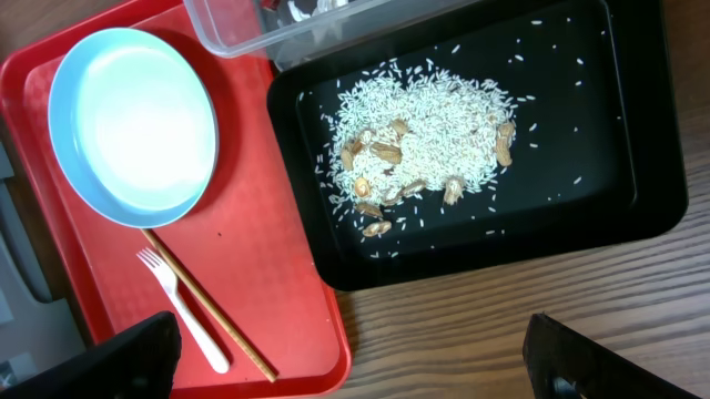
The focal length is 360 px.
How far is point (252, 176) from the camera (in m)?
0.34
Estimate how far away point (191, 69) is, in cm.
31.7
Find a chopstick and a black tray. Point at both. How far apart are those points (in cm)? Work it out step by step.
Chopstick: pixel (175, 266), depth ≈ 37.5 cm
Black tray: pixel (558, 216), depth ≈ 29.2 cm
Gap in the image plane ≈ 35.7 cm
Depth gap = 37.5 - 29.2 = 8.3 cm
Straight-line distance = √(gap in the image plane² + depth gap²) = √(35.7² + 8.3²) = 36.7 cm
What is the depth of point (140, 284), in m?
0.40
